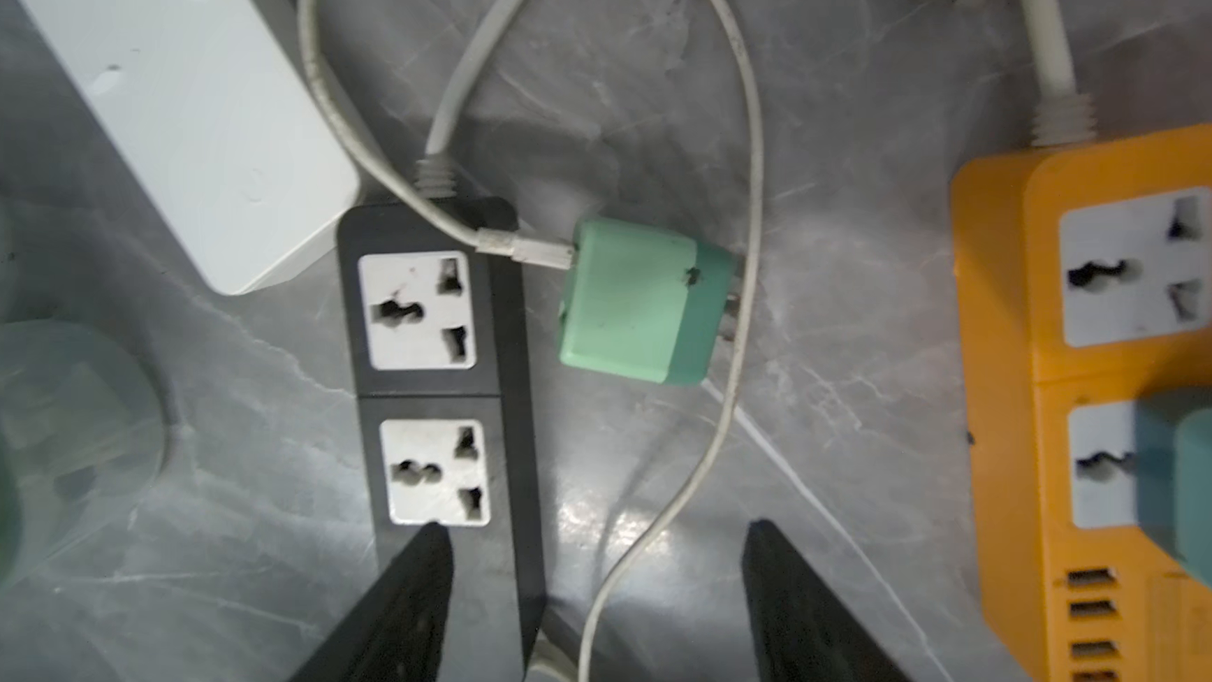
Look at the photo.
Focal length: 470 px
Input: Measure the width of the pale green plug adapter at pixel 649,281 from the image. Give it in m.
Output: 0.047
